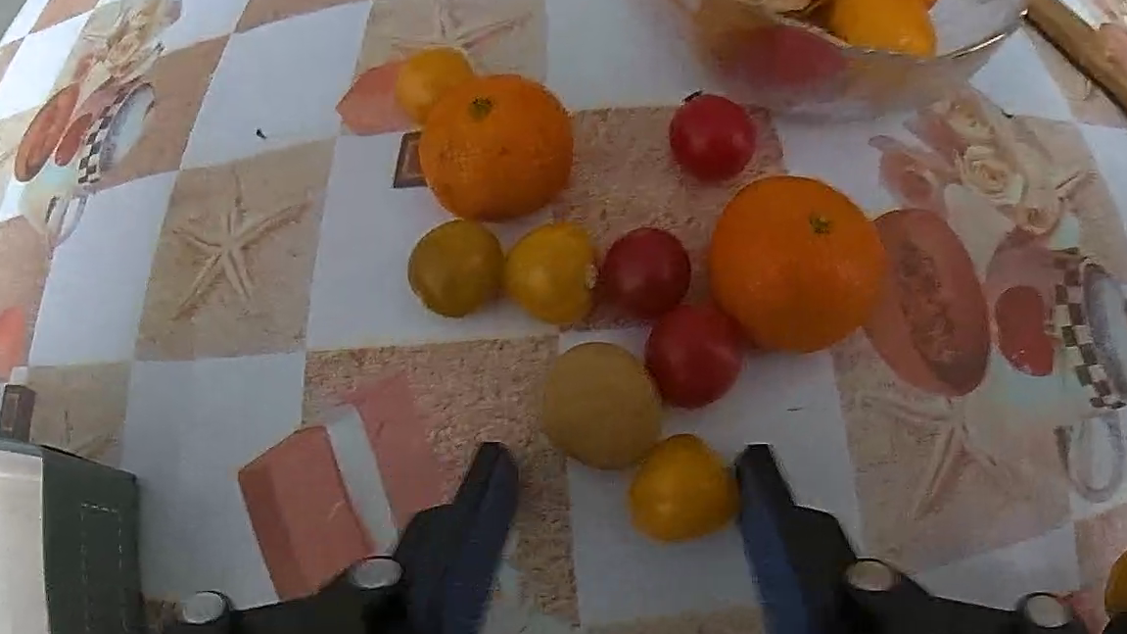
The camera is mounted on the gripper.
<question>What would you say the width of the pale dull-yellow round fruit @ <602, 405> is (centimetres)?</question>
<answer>Somewhere near 2.3 centimetres.</answer>
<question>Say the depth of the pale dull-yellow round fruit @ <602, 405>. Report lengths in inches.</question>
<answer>I'd say 4.4 inches.</answer>
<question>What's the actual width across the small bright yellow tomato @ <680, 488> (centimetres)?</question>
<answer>About 2.1 centimetres, judging by the image.</answer>
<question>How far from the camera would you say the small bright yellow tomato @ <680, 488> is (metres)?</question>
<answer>It's about 0.109 metres away.</answer>
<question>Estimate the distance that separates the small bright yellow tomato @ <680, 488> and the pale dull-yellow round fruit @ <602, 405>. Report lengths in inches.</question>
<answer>I get 0.8 inches.</answer>
